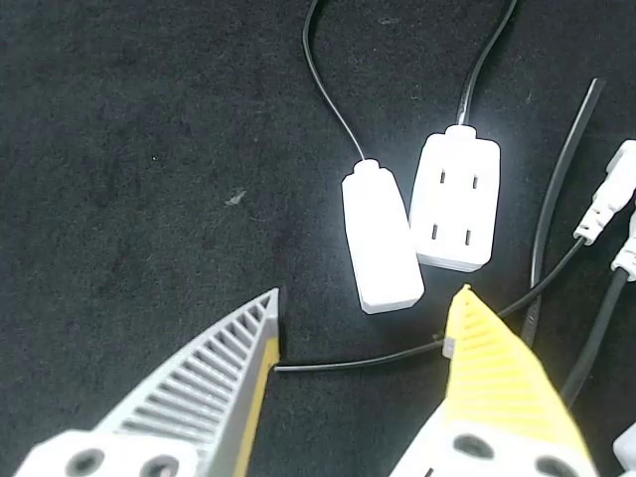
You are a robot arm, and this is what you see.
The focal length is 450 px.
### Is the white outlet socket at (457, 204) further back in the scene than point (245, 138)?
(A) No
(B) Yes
A

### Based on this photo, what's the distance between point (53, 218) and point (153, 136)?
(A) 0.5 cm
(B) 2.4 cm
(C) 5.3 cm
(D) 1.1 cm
C

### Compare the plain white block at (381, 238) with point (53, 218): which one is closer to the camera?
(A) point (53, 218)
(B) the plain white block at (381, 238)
B

